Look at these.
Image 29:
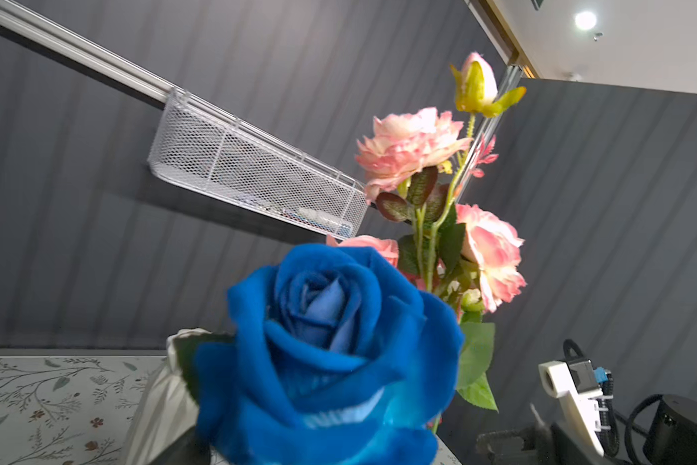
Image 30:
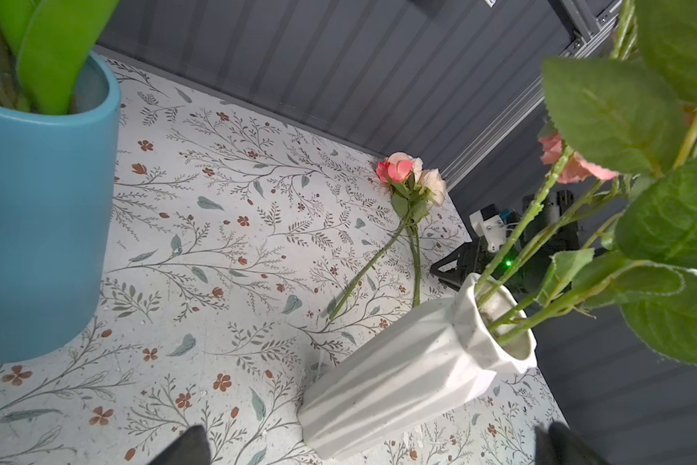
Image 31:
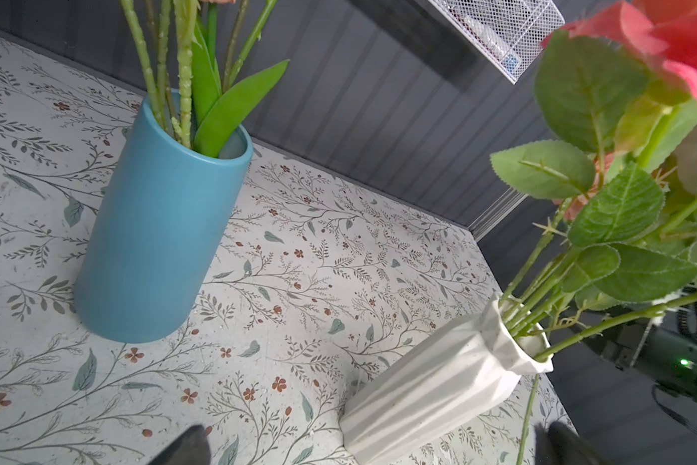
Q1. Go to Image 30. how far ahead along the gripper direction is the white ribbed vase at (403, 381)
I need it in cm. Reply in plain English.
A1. Something like 12.6 cm.

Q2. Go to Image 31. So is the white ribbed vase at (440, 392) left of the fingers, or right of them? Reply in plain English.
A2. From what I can see, right.

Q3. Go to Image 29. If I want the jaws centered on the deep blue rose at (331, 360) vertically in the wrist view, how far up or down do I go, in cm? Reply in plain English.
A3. Around 3.3 cm up, I think.

